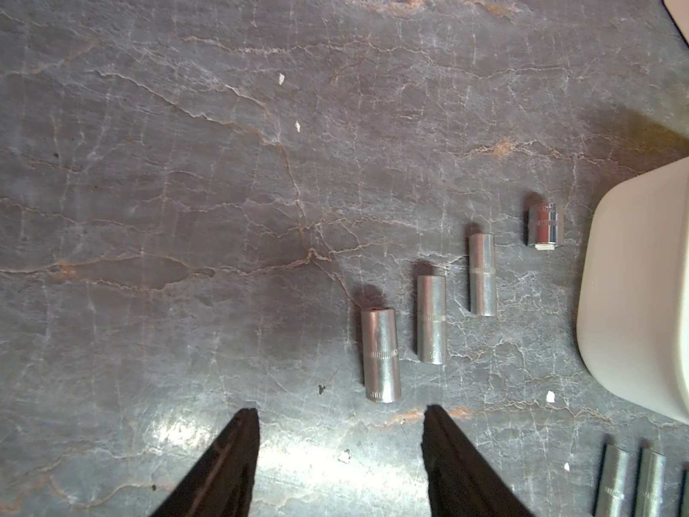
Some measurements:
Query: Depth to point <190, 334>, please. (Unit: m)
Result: 0.153 meters
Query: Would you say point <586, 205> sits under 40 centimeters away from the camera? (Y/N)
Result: Y
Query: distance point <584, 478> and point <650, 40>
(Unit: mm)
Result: 327 millimeters
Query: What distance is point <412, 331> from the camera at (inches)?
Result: 7.1 inches
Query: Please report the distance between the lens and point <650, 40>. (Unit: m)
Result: 0.246 meters
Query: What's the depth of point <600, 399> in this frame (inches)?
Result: 8.1 inches
